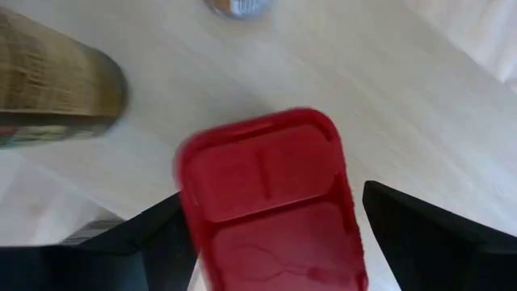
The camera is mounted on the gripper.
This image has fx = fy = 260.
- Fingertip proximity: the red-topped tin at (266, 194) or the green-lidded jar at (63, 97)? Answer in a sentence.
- Between the red-topped tin and the green-lidded jar at (63, 97), the closer to the fingers is the red-topped tin.
